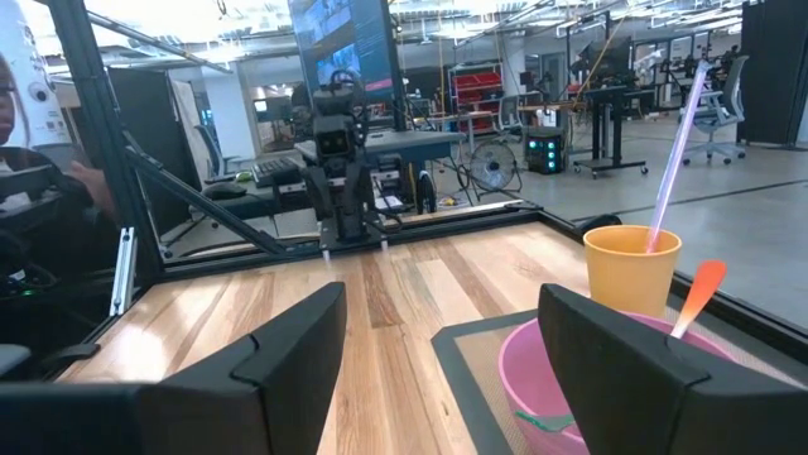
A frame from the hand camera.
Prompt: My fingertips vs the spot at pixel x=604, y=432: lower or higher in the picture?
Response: Higher.

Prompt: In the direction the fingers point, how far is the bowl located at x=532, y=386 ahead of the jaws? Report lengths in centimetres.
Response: Around 15.7 centimetres.

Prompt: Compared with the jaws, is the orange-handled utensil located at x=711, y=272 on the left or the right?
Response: Right.

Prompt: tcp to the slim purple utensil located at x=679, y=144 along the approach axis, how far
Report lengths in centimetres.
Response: Around 29.7 centimetres.

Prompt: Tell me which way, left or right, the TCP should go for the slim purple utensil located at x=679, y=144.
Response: Right.

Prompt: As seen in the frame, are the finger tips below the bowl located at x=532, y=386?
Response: No.

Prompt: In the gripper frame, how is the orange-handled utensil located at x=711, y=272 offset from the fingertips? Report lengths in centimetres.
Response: Right: 22.6 centimetres, then down: 8.6 centimetres, then forward: 18.9 centimetres.

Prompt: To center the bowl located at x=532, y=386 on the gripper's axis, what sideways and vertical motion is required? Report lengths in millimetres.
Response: Right: 87 millimetres, then down: 167 millimetres.

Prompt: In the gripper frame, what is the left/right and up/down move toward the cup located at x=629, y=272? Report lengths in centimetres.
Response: Right: 18.8 centimetres, then down: 10.7 centimetres.

